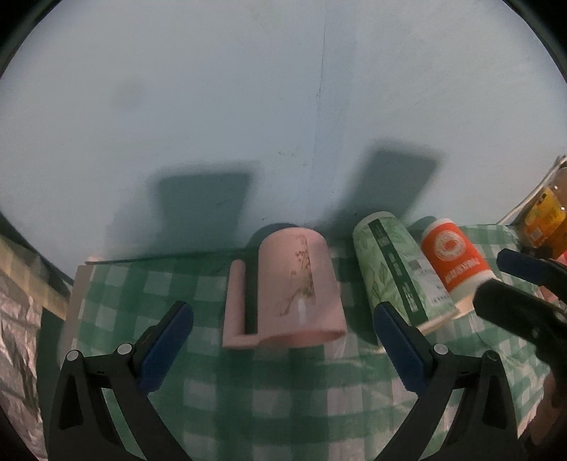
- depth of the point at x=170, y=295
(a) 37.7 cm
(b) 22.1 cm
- b
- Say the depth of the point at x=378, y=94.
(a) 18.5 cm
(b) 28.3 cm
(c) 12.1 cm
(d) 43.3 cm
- c
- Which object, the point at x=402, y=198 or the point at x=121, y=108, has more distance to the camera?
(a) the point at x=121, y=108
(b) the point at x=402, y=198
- b
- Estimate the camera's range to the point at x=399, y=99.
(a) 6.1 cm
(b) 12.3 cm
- b
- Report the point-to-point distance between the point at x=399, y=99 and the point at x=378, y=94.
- 1.9 cm
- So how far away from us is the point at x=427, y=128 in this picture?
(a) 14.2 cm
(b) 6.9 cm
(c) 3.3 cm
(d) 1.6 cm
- a
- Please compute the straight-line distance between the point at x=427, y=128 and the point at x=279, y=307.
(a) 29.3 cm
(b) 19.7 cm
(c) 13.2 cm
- b
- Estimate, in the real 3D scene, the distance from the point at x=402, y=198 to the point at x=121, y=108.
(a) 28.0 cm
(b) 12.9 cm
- a
